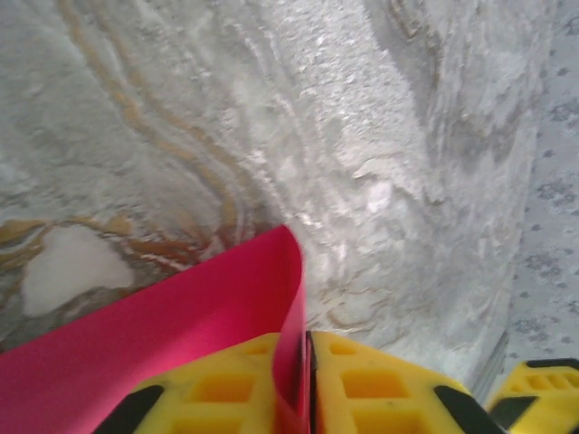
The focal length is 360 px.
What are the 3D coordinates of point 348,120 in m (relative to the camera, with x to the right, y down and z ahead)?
(0.022, -0.039, 0.143)

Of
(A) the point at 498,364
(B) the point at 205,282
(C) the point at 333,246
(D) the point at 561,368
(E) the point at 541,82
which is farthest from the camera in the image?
(A) the point at 498,364

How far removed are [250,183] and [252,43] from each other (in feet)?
0.131

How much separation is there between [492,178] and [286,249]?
0.969ft

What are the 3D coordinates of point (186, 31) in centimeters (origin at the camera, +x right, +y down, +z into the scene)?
(-2.6, -4.5, 8.5)

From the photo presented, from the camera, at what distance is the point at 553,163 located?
526mm

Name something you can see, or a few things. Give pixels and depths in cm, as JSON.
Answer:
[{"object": "pink paper", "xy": [182, 326], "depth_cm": 9.8}]

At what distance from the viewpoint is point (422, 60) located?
7.24 inches

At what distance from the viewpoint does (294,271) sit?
0.125m

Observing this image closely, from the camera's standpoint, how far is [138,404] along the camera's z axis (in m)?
0.057

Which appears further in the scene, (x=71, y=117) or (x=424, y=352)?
(x=424, y=352)

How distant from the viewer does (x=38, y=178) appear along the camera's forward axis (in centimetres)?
6.8

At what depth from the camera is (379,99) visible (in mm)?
158

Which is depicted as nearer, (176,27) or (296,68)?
(176,27)

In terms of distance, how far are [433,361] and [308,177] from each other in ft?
0.780

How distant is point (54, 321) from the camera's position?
74mm

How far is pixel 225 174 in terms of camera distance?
101mm
